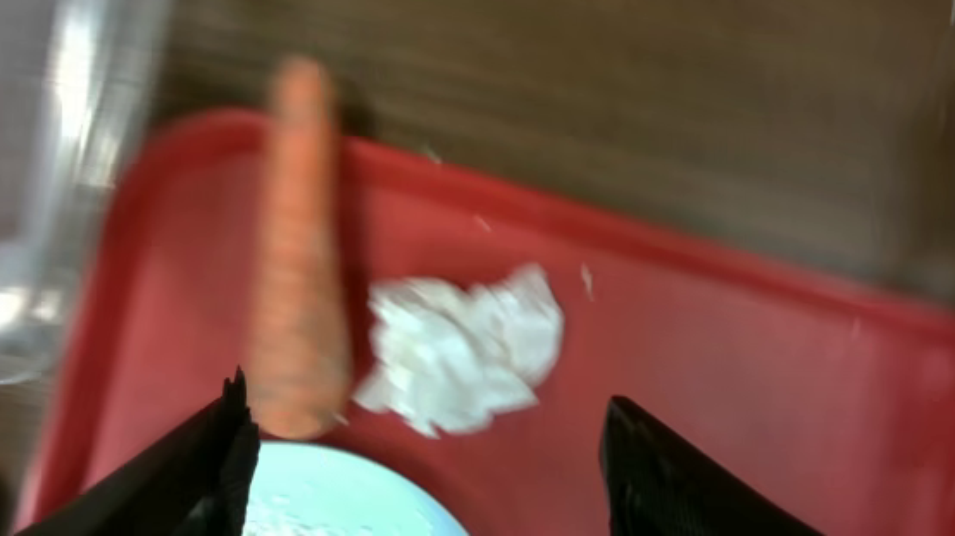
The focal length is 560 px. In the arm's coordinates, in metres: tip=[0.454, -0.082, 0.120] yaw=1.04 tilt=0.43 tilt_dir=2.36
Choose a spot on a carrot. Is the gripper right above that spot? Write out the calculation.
Carrot: at (299, 349)
Spot straight below the gripper: (392, 312)
Offset right in the image: about -0.032 m
Offset up in the image: about -0.012 m
Image right, in the arm's axes = (cos(yaw), sin(yaw)) = (cos(1.04), sin(1.04)) = (0.506, 0.862)
Image up, in the arm's axes = (-sin(yaw), cos(yaw)) = (-0.862, 0.506)
Move = offset right * image right + offset up * image up = -0.032 * (0.506, 0.862) + (-0.012) * (-0.862, 0.506) = (-0.006, -0.034) m
Goal = tip + move = (0.454, -0.082) + (-0.006, -0.034) = (0.448, -0.116) m
Distance to move = sqrt((-0.006)^2 + (-0.034)^2) = 0.035 m
Lined up (within 0.02 m)? 0.035 >= 0.02, so no
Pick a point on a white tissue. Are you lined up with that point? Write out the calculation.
White tissue: at (468, 345)
Spot straight below the gripper: (392, 312)
Offset right in the image: about 0.027 m
Offset up in the image: about -0.013 m
Image right, in the arm's axes = (cos(yaw), sin(yaw)) = (cos(1.04), sin(1.04)) = (0.506, 0.862)
Image up, in the arm's axes = (-sin(yaw), cos(yaw)) = (-0.862, 0.506)
Move = offset right * image right + offset up * image up = 0.027 * (0.506, 0.862) + (-0.013) * (-0.862, 0.506) = (0.025, 0.017) m
Goal = tip + move = (0.454, -0.082) + (0.025, 0.017) = (0.479, -0.065) m
Distance to move = sqrt(0.025^2 + 0.017^2) = 0.030 m
Lined up (within 0.02 m)? 0.030 >= 0.02, so no
